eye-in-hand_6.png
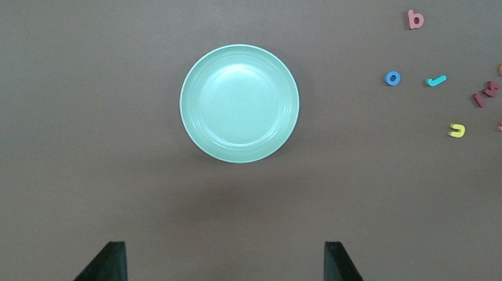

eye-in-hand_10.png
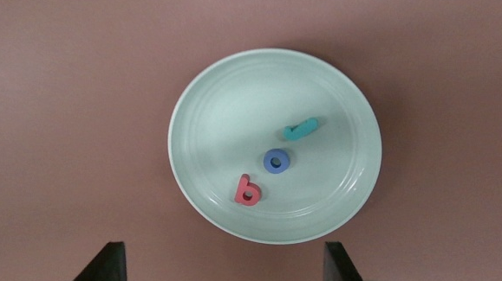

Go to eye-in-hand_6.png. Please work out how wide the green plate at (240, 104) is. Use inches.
Around 7.8 in, I'd say.
